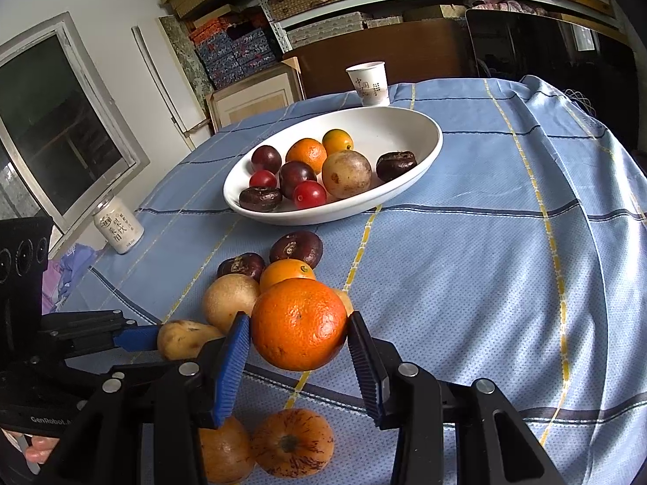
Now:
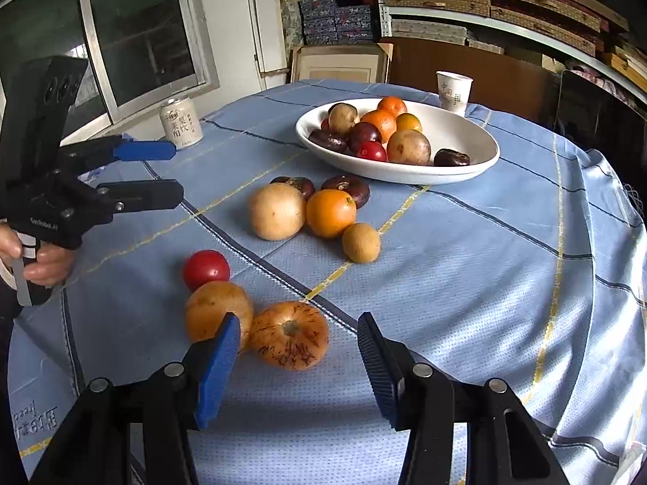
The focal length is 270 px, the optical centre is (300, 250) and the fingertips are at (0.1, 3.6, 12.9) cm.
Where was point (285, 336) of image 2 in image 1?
[286, 454]
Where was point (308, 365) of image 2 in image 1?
[321, 467]
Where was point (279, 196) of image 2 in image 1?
[226, 294]
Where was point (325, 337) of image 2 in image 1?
[328, 437]
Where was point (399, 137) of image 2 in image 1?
[330, 165]
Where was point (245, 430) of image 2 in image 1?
out of view
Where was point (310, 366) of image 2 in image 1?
[324, 466]
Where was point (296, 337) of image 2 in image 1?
[297, 452]
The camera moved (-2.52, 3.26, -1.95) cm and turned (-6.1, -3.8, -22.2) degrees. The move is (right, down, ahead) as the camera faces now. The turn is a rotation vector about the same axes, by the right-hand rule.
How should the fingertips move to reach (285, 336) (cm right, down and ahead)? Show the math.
Same point in image 1: (286, 454)
Lens distortion: too large to triangulate
Estimated depth ≈ 12.8 cm
Right of the camera = (x − centre x) × depth ÷ focal length = (285 − 300) × 12.8 ÷ 270 = -0.7 cm
Down from the camera = (y − centre y) × depth ÷ focal length = (336 − 250) × 12.8 ÷ 270 = 4.1 cm
From the fingertips = (right, down, depth) − fingertips = (-0.7, 4.1, 12.8) − (0.1, 3.6, 12.9) = (-0.8, 0.5, -0.1) cm
Would the fingertips close on that exact spot? yes
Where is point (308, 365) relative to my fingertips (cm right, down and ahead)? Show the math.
Same point in image 1: (321, 467)
Lens distortion: too large to triangulate
Estimated depth ≈ 12.8 cm
Right of the camera ≈ 0.4 cm
Down from the camera ≈ 5.8 cm
From the fingertips = (right, down, depth) − fingertips = (0.4, 5.8, 12.8) − (0.1, 3.6, 12.9) = (0.3, 2.2, -0.1) cm
Would the fingertips close on that exact spot? no
